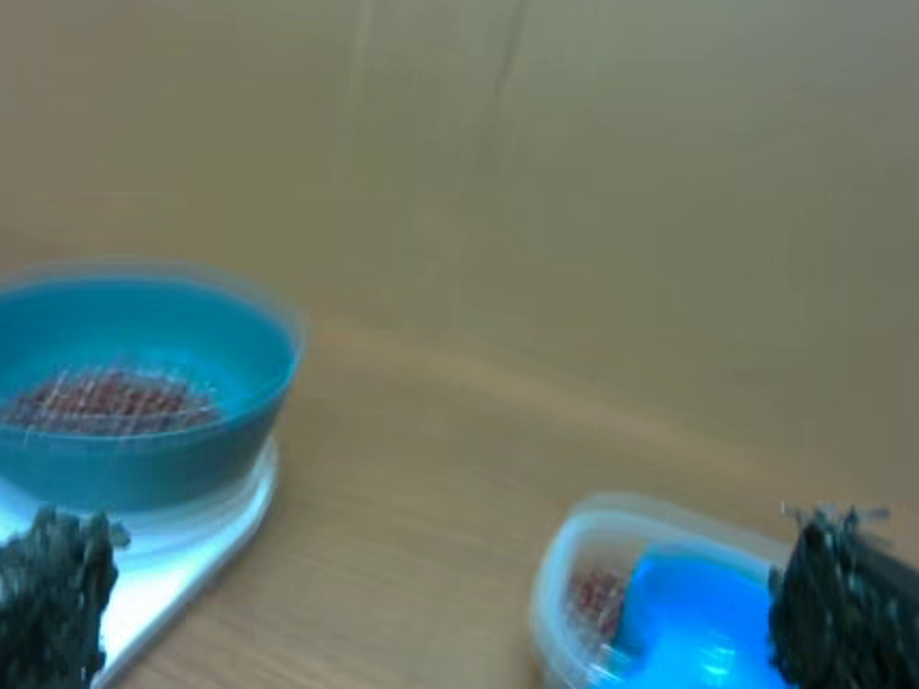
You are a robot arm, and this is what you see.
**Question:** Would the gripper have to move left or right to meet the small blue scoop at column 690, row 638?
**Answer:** right

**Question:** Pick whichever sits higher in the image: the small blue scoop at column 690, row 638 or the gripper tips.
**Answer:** the gripper tips

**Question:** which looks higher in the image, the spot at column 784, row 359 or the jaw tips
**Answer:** the spot at column 784, row 359

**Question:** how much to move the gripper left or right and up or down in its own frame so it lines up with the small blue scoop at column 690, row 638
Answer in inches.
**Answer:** right 4.4; down 8.4

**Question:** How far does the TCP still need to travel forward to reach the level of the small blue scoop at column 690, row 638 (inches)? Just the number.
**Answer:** 6.4

